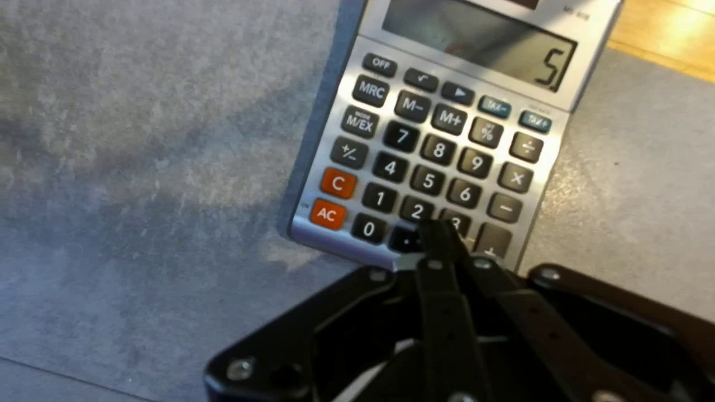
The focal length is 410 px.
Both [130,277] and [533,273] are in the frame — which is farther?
[130,277]

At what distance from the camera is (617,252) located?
199 mm

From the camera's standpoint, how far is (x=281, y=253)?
19.0 cm

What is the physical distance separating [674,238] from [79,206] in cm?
28.1

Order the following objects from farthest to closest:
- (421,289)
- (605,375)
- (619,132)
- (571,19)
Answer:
1. (619,132)
2. (571,19)
3. (421,289)
4. (605,375)

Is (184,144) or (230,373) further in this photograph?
(184,144)

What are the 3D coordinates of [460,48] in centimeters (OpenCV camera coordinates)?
(4.3, -6.8, 17.9)

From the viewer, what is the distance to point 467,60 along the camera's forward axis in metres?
0.18

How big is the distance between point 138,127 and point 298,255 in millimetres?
94

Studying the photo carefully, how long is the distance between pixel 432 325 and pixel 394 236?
0.09 metres

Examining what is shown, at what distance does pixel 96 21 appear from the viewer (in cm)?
18.8

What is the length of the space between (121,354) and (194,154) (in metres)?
0.10

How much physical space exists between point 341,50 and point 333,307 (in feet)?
0.43

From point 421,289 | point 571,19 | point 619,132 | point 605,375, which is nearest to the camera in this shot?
point 605,375

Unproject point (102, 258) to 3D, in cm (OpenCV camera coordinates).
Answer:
(-11.7, 2.4, 18.5)

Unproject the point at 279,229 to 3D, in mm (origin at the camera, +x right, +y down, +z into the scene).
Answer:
(-37, 12, 190)

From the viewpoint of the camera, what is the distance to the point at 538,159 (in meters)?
0.18

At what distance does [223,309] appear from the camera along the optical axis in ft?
0.62

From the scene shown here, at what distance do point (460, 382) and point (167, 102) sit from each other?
0.576 feet

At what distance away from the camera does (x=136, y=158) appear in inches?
7.36

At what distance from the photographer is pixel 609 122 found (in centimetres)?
19.9

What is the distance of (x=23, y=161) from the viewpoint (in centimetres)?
18.4

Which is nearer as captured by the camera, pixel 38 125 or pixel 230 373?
pixel 230 373
